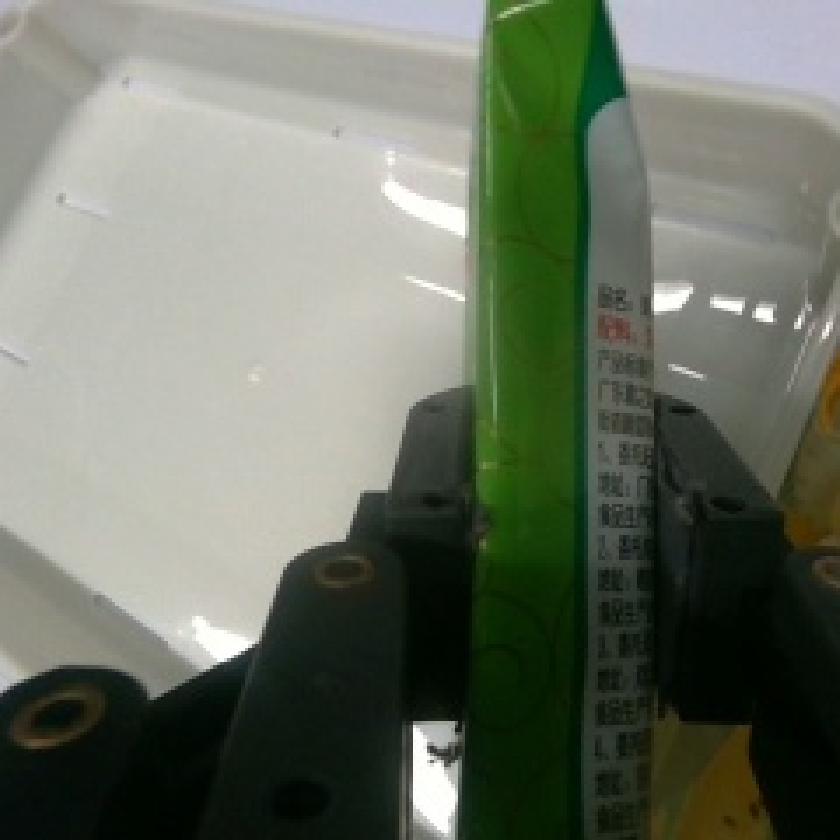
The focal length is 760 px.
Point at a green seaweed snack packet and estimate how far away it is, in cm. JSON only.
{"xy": [554, 771], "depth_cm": 7.7}
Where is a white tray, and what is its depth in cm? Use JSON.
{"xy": [145, 334], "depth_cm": 27.0}
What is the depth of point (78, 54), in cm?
30.5
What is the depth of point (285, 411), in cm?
24.0
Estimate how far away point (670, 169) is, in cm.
20.8
